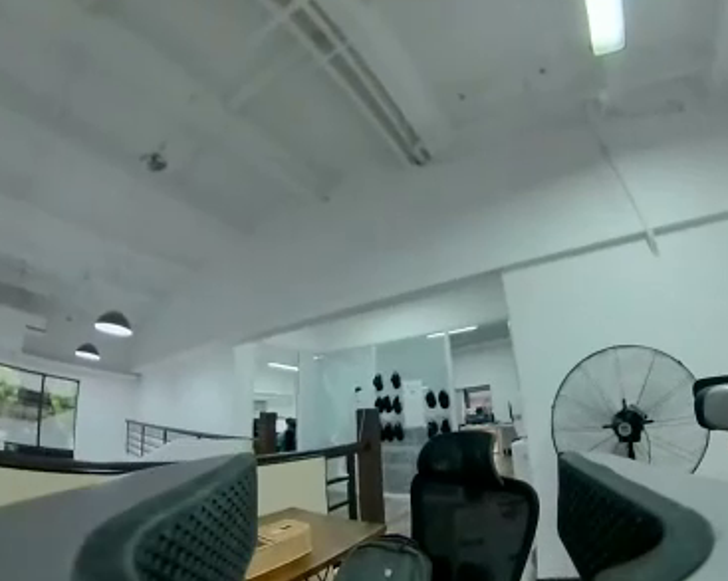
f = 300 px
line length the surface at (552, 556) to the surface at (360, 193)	340 cm
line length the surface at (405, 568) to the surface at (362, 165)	321 cm
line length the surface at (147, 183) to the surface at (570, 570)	506 cm
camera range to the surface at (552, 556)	117 cm
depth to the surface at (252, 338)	356 cm
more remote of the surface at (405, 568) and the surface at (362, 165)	The surface at (362, 165)
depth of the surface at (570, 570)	107 cm
